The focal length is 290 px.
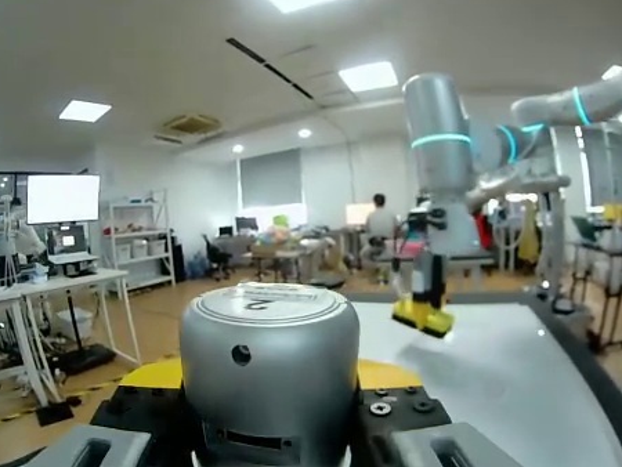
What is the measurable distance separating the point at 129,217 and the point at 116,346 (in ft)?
10.026

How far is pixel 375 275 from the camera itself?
15.874 ft

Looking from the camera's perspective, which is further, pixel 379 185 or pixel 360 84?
pixel 379 185

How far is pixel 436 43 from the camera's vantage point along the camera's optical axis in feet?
7.512

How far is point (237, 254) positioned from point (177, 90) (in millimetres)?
3546

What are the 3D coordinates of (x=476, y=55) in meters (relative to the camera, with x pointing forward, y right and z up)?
(2.394, 1.873, 1.911)

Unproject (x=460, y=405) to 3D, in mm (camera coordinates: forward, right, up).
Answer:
(296, 202, -219)

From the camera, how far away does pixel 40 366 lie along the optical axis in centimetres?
125.9

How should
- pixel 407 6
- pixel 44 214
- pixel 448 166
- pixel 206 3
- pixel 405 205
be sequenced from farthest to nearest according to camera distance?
pixel 405 205 → pixel 407 6 → pixel 206 3 → pixel 44 214 → pixel 448 166

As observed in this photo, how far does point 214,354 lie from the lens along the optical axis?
6.7cm

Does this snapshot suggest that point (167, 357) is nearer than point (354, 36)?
Yes

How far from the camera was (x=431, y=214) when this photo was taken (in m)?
0.399

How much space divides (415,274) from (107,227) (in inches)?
189.63

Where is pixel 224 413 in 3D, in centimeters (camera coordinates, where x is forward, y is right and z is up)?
(6.5, -2.2, -4.9)

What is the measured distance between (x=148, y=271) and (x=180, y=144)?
7.864 ft

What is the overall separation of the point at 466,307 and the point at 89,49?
306.6cm

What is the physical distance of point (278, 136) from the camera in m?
4.907

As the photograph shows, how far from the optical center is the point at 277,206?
5789 mm

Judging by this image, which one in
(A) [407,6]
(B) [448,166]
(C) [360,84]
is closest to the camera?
(B) [448,166]

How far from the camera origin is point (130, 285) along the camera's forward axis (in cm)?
398.2

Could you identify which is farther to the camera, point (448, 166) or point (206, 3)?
point (206, 3)

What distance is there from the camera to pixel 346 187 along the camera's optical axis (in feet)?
17.801

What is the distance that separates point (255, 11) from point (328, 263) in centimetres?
304.8
